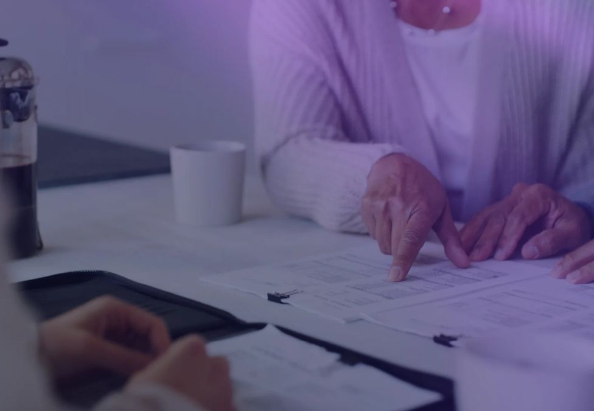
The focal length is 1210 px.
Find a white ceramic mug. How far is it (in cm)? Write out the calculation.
Pixel: (208, 182)
Edge pixels: (206, 226), (210, 141)
Apparent span = √((210 − 206)² + (226 − 141)²) = 85 px
True span ≈ 9.5 cm
Distance from the camera = focal length × true span ÷ apparent span = 1210 × 9.5 ÷ 85 = 135.2 cm
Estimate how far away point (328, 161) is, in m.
1.400
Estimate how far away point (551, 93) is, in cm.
148.7
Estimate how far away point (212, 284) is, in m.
1.135
